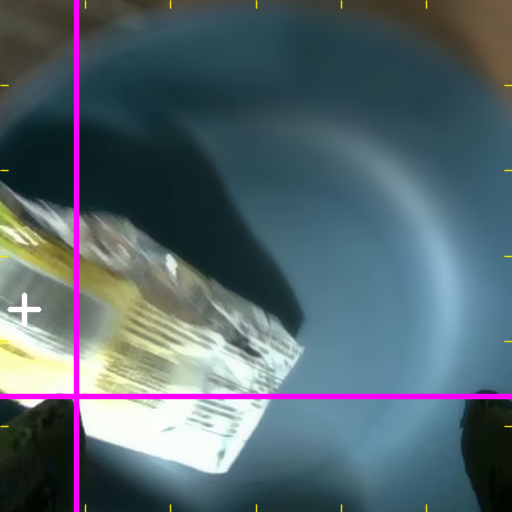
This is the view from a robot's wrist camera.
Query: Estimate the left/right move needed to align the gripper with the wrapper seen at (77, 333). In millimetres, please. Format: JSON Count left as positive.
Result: {"left_mm": 45}
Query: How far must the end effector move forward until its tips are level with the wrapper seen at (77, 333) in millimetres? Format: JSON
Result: {"estimate_mm": 28}
